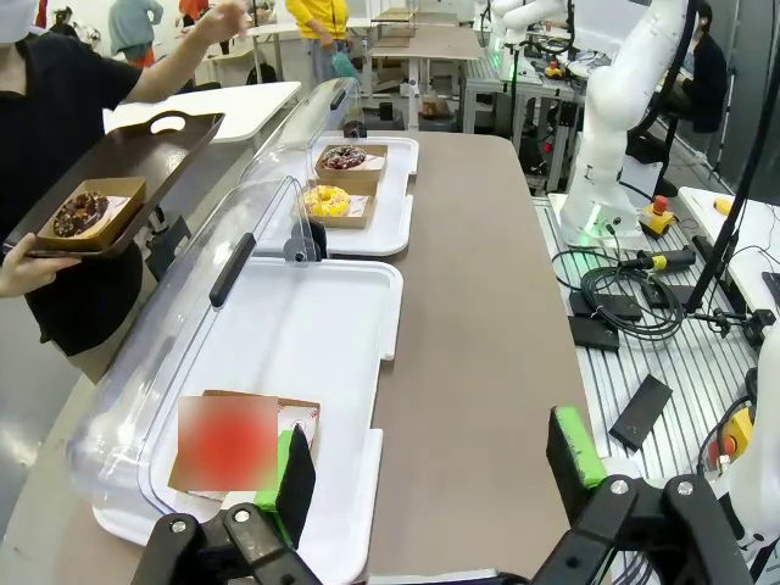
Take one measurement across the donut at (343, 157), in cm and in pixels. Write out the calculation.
True size ≈ 9.0 cm
Edge pixels: (324, 157), (366, 157)
Size in pixels = 366 - 324 = 42 px
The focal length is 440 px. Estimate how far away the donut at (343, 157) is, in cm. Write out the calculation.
Depth = focal length · true size / size in pixels = 440 · 9.0 / 42 = 94.3 cm
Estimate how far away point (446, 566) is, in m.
0.368
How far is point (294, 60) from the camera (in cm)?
349.7
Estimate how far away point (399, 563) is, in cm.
37.1
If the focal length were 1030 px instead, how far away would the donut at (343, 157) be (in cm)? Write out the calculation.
Depth = focal length · true size / size in pixels = 1030 · 9.0 / 42 = 220.7 cm
